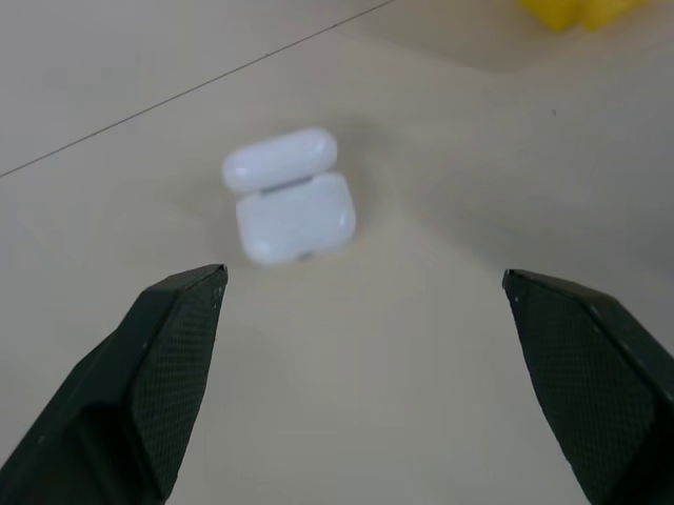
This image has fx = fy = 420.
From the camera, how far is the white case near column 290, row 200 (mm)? Its depth is about 196 millimeters.
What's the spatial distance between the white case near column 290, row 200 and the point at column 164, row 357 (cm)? Roughly 13.7 centimeters.
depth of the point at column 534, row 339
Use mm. Looks like 88 millimeters.
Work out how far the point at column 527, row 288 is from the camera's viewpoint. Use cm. The camera is 9.2 centimeters from the point at column 527, row 288.
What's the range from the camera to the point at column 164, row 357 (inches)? Estimated at 2.6 inches.
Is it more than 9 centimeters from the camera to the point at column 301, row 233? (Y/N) Y.
